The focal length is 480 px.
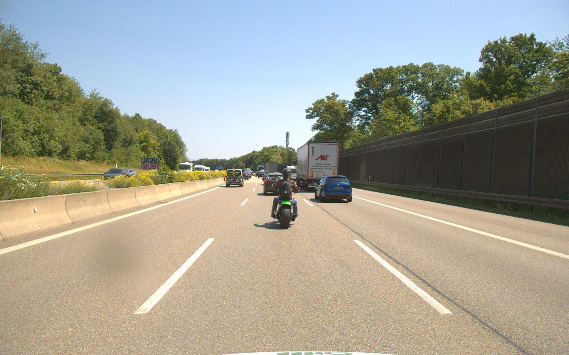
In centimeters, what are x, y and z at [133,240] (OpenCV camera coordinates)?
(-348, 141, 1071)

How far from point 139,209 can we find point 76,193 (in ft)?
13.8

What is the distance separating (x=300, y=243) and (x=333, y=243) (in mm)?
750

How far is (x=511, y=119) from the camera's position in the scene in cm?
2396

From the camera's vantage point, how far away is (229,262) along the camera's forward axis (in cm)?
827

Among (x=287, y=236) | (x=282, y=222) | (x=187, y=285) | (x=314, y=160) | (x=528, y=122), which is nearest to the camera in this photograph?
(x=187, y=285)

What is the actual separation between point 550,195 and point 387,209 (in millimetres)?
6861

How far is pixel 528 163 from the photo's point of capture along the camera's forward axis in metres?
22.0

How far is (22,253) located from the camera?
29.5 feet

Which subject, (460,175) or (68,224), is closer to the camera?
(68,224)

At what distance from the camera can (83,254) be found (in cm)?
888

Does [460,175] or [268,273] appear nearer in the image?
[268,273]

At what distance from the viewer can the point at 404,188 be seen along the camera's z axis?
37.8 meters

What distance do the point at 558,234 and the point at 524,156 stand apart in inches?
427

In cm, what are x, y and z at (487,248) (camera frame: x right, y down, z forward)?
(414, 148, 1002)

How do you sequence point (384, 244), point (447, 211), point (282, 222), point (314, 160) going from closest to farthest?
1. point (384, 244)
2. point (282, 222)
3. point (447, 211)
4. point (314, 160)

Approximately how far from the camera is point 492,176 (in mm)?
25838

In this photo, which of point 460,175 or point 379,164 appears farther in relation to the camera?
point 379,164

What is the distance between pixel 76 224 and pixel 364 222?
876 centimetres

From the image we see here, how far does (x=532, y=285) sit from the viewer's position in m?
6.76

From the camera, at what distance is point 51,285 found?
21.4 feet

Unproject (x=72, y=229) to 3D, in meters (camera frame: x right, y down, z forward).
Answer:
(-5.77, 1.39, 12.73)

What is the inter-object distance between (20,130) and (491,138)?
188ft
